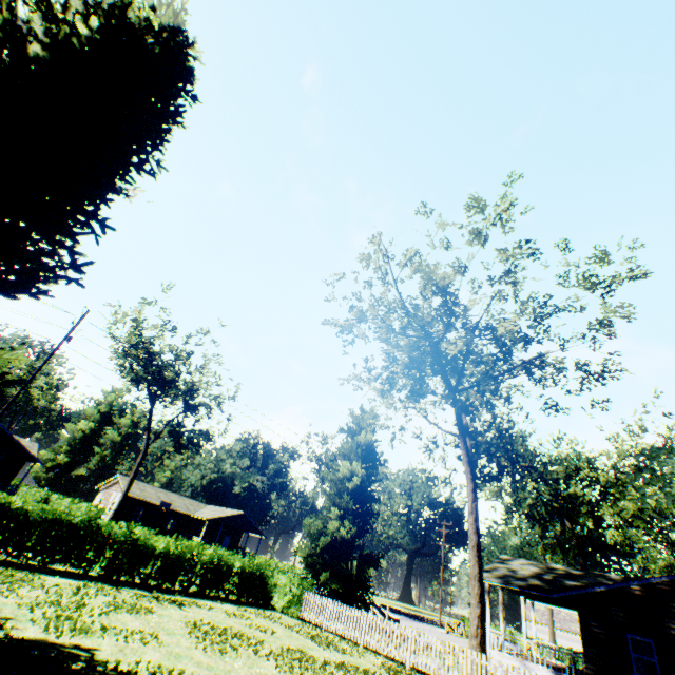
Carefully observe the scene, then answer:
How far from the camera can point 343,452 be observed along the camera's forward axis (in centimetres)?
3075

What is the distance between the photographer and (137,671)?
6.95 meters

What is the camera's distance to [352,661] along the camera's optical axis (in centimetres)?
1313

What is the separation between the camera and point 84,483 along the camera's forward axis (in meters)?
70.7

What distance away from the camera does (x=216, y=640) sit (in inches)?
426

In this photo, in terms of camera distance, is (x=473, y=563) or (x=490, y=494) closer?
(x=473, y=563)

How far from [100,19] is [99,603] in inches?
750

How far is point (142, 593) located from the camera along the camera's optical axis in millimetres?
14531

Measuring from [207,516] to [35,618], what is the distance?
44774 mm

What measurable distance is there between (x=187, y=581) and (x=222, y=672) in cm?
1218

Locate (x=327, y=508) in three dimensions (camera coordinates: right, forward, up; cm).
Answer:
(-84, 2827, -1435)

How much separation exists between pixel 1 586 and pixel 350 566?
70.6ft

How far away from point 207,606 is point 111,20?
2332 centimetres

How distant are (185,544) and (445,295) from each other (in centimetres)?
2019

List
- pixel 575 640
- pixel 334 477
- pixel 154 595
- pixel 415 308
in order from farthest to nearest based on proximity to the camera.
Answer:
1. pixel 575 640
2. pixel 334 477
3. pixel 415 308
4. pixel 154 595

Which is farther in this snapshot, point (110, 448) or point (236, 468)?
point (110, 448)

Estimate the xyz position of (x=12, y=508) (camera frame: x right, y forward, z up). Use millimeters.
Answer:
(-12917, 13398, -6804)

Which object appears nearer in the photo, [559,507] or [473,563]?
[473,563]

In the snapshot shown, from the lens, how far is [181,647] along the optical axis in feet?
30.7

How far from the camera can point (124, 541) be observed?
52.6 ft

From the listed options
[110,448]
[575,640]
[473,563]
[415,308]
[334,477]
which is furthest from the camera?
[110,448]

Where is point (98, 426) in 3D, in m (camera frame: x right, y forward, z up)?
(-50.08, 70.75, -18.68)

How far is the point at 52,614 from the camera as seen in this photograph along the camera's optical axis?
29.5 ft
